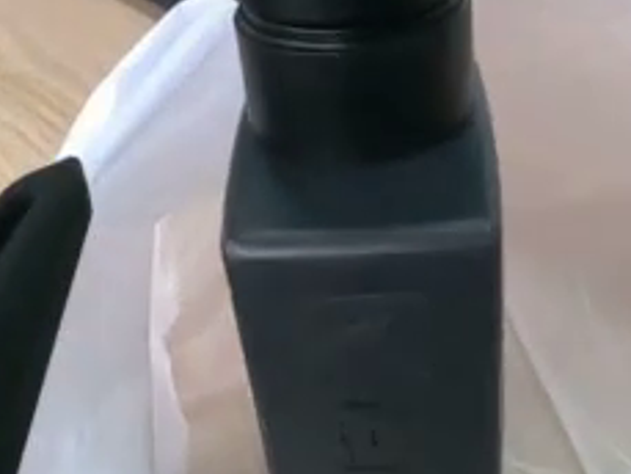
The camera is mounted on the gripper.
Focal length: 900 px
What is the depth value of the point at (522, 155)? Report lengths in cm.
Roughly 24.7cm.
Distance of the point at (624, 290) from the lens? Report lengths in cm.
I'd estimate 24.4cm.
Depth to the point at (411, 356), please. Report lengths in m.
Looks like 0.116m.
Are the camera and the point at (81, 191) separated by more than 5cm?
Yes.
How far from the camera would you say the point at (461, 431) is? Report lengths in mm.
That's 124mm.
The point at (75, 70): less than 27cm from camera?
No.
